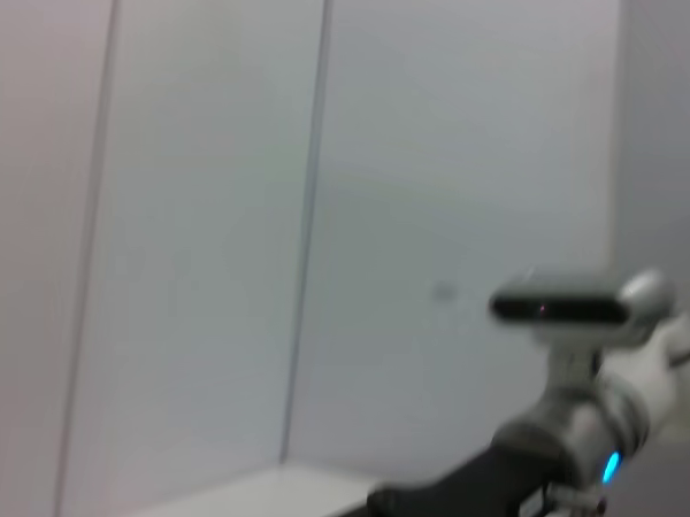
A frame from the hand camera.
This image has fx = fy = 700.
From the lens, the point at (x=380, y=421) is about 88.3 centimetres away.
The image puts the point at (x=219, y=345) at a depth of 79.2 centimetres.
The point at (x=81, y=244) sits 59.5 centimetres from the camera.
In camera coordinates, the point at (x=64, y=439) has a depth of 59.7 centimetres.
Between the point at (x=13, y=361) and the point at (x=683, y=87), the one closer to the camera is the point at (x=13, y=361).
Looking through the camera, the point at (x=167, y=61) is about 67.3 centimetres away.
